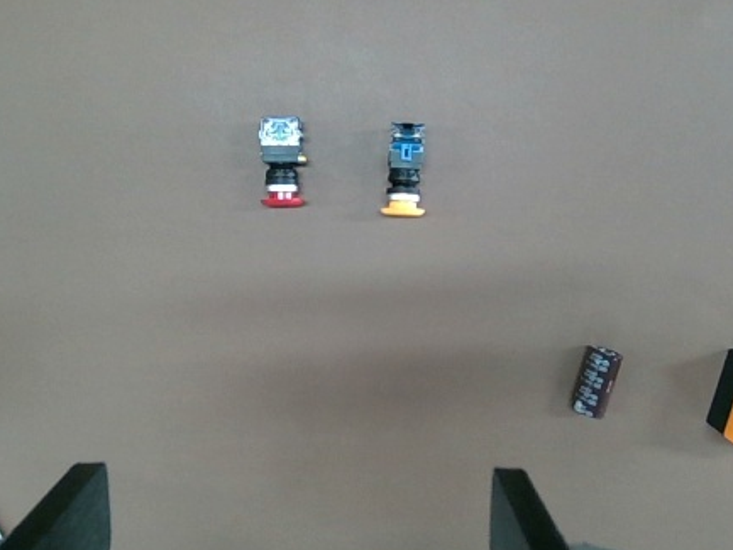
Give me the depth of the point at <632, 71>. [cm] Looks like 58.8cm.
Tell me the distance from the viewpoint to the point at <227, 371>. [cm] Around 63.0cm.
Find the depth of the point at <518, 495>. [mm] Roughly 135mm from the viewpoint.
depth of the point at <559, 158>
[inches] Somewhere near 23.6in.
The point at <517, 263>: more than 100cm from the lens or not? nope
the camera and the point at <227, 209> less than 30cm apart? nope
